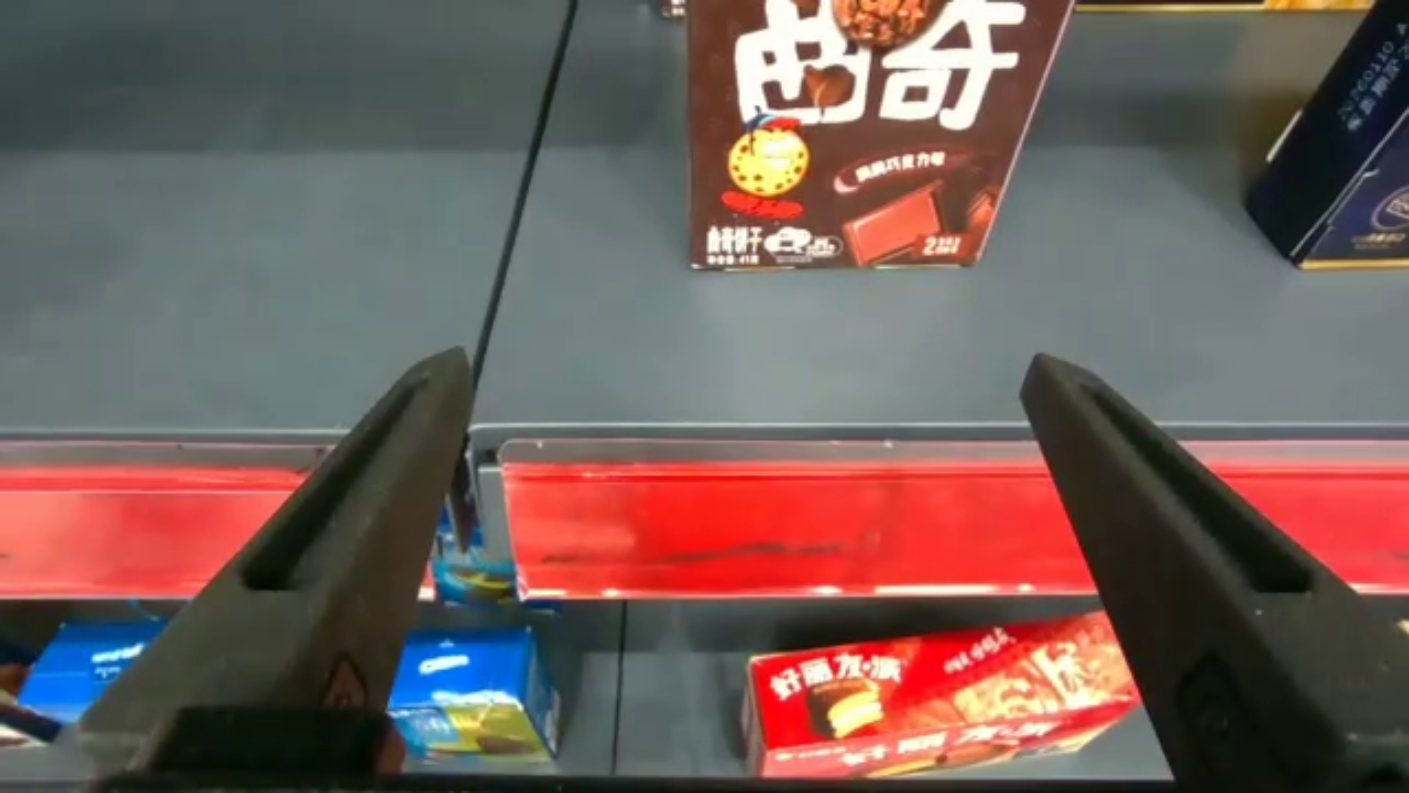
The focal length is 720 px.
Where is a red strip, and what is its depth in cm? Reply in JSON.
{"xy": [769, 529], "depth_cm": 19.1}
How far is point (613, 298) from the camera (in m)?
0.222
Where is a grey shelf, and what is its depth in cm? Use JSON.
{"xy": [263, 221], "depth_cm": 24.7}
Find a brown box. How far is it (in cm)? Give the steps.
Position in the image: (868, 122)
Endpoints: (690, 135), (1024, 135)
Apparent size = 1024 − 690 = 334 px
Physical size ≈ 9.0 cm
Depth = focal length × physical size ÷ apparent size = 720 × 9.0 ÷ 334 = 19.4 cm
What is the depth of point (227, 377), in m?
0.204
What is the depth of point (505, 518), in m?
0.193
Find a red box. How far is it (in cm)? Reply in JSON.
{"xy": [947, 694], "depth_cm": 44.4}
